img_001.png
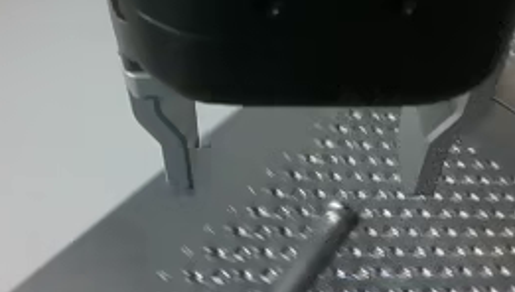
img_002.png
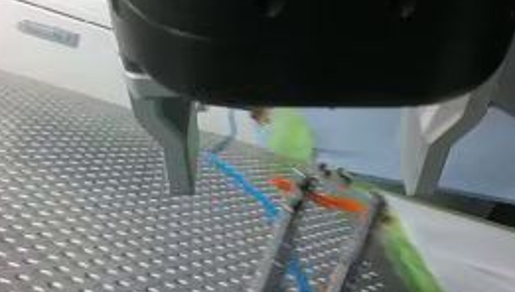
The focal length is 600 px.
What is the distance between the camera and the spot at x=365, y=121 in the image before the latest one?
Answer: approx. 0.438 meters
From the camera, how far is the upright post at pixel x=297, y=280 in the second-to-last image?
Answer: approx. 0.210 meters
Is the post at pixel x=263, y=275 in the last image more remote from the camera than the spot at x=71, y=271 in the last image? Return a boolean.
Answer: false
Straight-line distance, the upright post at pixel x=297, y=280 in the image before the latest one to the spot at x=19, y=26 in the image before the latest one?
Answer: approx. 0.300 meters
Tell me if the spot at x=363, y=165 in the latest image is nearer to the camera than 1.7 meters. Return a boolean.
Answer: true
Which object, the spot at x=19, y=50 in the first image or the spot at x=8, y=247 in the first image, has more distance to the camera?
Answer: the spot at x=19, y=50 in the first image
